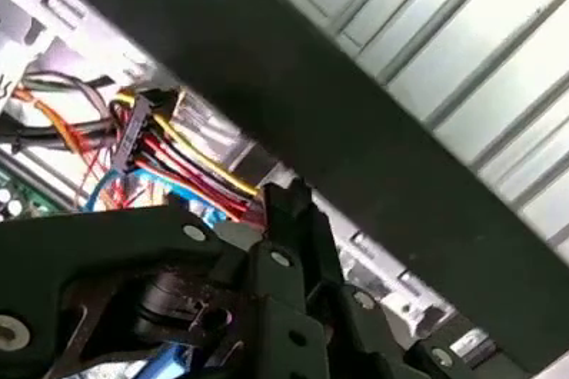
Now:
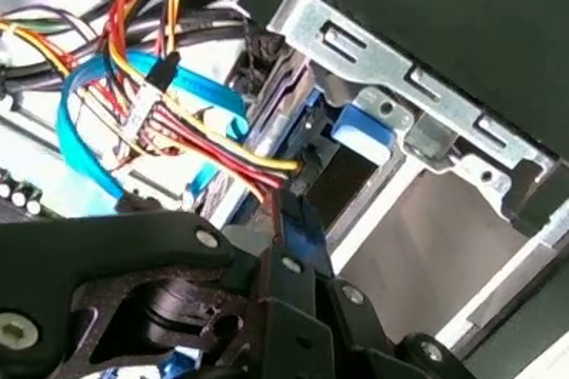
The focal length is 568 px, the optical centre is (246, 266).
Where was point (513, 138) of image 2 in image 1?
[426, 290]
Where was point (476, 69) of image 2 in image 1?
[403, 244]
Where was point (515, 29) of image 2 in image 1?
[433, 222]
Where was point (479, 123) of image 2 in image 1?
[402, 277]
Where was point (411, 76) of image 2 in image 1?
[355, 239]
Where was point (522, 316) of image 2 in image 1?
out of view
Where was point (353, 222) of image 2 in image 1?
hidden
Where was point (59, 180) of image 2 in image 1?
hidden
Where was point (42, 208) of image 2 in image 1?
hidden
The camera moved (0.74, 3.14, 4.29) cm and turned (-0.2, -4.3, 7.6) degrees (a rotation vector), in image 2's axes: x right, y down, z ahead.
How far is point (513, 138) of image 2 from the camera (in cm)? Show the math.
Match in image 1: (426, 290)
Lens distortion: small
With the camera's turn undone = (426, 290) rotated by (0.2, 4.3, -7.6) degrees = (476, 261)
Parallax in y = 261 − 138 = 123 px
Pixels from centre = 261 − 266 = -5 px
Depth = (focal length × move down − pixels from centre × move ahead) / parallax = (568 × 3.14 − (-5) × 4.29) / 123 = (1783.52 − (-21.45)) / 123 = 1804.97 / 123 = 14.7 cm
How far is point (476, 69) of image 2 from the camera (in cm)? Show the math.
Match in image 1: (403, 244)
Lens distortion: small
With the camera's turn undone = (403, 244) rotated by (0.2, 4.3, -7.6) degrees = (445, 218)
Parallax in y = 218 − 69 = 149 px
Pixels from centre = 218 − 266 = -48 px
Depth = (focal length × move down − pixels from centre × move ahead) / parallax = (568 × 3.14 − (-48) × 4.29) / 149 = (1783.52 − (-205.92)) / 149 = 1989.44 / 149 = 13.4 cm
